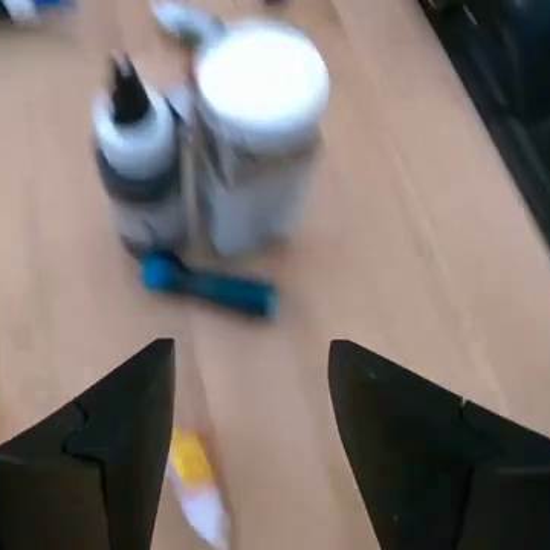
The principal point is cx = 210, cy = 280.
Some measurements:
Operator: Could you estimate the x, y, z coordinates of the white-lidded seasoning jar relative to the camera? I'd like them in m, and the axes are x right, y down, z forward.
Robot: (0.016, -0.051, 0.169)
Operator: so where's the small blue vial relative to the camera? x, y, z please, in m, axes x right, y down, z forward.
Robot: (0.000, 0.003, 0.241)
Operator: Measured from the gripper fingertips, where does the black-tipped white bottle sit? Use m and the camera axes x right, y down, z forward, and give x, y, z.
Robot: (-0.037, -0.066, 0.064)
